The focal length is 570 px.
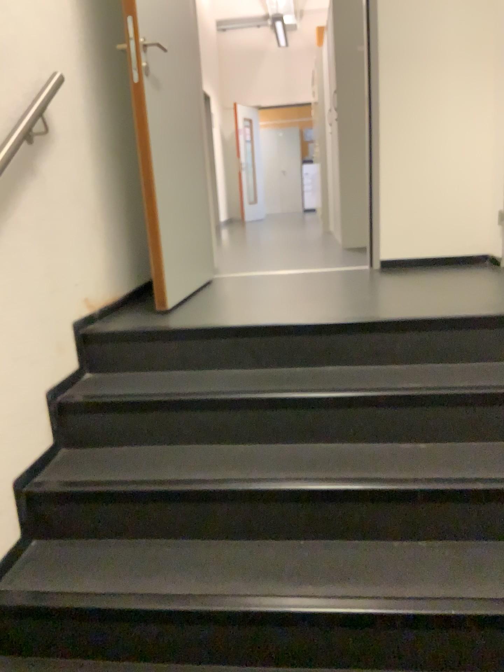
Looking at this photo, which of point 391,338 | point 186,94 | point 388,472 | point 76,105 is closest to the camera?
point 388,472

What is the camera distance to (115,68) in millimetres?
2488

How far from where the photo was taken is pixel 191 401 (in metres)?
1.83

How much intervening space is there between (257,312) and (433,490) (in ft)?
3.28

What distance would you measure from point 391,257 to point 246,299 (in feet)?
3.33

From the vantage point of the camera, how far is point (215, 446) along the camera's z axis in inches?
71.5

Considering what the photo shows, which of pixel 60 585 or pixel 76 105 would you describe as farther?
pixel 76 105

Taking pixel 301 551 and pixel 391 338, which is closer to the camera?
pixel 301 551

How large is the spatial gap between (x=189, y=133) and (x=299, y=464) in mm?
1743

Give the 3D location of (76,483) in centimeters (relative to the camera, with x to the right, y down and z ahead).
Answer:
(-52, 46, 168)

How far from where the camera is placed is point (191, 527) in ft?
5.29

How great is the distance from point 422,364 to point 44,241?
4.34ft

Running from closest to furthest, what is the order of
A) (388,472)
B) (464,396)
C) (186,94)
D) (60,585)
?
(60,585), (388,472), (464,396), (186,94)

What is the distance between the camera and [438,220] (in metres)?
3.05

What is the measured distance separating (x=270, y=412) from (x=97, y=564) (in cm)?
67

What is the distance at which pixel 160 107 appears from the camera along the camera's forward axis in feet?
7.91

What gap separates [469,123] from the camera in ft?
9.62

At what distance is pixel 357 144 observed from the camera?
4195mm

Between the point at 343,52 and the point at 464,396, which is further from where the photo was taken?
the point at 343,52

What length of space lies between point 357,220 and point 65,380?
9.63 ft

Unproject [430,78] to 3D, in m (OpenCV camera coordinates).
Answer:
(0.92, -1.28, 2.90)

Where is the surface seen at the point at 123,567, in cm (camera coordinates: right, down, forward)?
(-34, 64, 152)

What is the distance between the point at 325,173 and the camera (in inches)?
179
